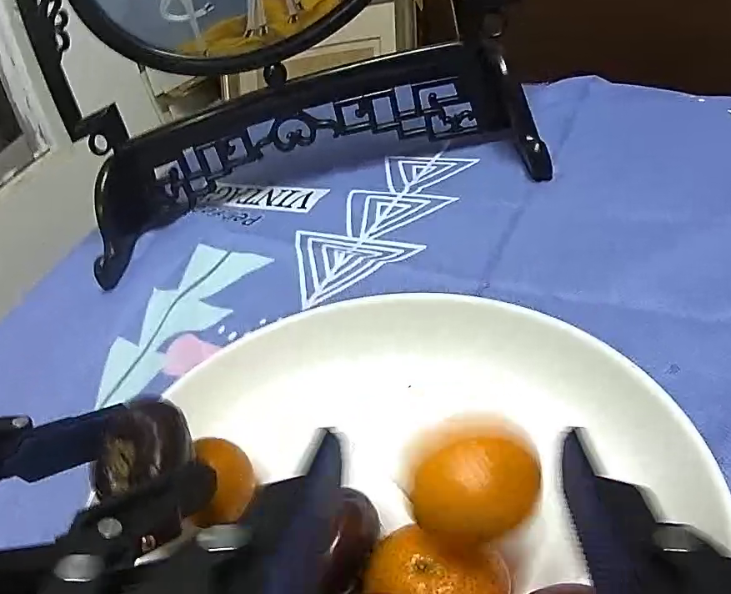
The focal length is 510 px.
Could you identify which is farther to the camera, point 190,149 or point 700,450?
point 190,149

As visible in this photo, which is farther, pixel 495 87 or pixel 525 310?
pixel 495 87

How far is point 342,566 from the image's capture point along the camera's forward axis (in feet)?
0.47

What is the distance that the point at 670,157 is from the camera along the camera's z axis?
1.083 ft

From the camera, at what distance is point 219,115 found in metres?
0.40

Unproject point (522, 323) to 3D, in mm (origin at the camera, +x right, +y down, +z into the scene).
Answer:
(65, 11, 207)

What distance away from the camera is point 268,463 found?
0.22 metres

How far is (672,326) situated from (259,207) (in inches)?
13.19

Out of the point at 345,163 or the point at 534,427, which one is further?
the point at 345,163

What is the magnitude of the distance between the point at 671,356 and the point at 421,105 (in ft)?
0.94

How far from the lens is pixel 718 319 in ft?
0.70

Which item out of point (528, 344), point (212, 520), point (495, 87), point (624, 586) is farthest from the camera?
point (495, 87)

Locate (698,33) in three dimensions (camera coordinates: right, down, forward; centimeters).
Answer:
(61.1, -51.9, 73.5)

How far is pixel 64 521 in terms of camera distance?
235mm

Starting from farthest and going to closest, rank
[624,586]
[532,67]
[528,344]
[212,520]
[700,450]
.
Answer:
[532,67] > [528,344] > [212,520] > [700,450] > [624,586]

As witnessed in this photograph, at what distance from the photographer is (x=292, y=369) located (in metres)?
0.24

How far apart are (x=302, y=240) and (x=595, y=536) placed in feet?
1.02

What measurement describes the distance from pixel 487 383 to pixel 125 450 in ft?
0.48

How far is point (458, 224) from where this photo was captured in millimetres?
337

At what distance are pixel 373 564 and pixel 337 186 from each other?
331 millimetres

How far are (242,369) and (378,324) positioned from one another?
0.227 ft

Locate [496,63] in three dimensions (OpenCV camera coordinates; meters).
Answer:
(0.094, -0.179, 0.355)

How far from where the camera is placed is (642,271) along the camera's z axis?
25.4cm
